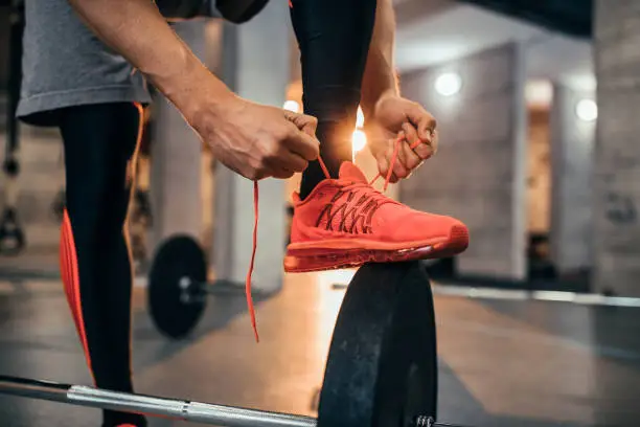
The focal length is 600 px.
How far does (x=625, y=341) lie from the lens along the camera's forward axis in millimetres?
2031

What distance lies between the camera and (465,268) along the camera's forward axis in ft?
18.3

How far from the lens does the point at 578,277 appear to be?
5.81m

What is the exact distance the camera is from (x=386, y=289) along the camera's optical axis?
611 mm

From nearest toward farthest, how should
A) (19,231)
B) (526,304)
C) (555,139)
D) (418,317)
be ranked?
(418,317), (526,304), (19,231), (555,139)

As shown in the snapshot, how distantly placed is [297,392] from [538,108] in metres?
8.29

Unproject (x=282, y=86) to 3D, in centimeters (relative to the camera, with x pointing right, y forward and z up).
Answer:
(-22, 349, 74)

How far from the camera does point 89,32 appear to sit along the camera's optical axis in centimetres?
91

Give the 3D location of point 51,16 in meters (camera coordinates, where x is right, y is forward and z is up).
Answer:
(-0.40, 0.90, 0.30)

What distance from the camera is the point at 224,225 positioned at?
355 cm

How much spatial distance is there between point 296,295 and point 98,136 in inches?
93.1

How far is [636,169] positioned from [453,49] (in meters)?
2.64

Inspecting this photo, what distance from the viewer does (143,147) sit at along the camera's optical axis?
6.01m

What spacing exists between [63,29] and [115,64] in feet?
0.30

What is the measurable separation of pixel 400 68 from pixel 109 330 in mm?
5625

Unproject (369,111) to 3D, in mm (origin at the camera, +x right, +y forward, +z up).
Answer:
(74, 893, 151)

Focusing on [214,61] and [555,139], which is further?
[555,139]

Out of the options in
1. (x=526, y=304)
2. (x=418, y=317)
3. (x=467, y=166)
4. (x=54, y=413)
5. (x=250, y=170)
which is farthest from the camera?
(x=467, y=166)

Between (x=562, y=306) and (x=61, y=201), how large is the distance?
4.58 meters

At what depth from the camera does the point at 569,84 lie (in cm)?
675

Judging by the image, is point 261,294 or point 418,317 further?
point 261,294

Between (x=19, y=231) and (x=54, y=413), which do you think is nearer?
(x=54, y=413)

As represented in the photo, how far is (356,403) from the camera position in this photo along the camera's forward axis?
557 millimetres
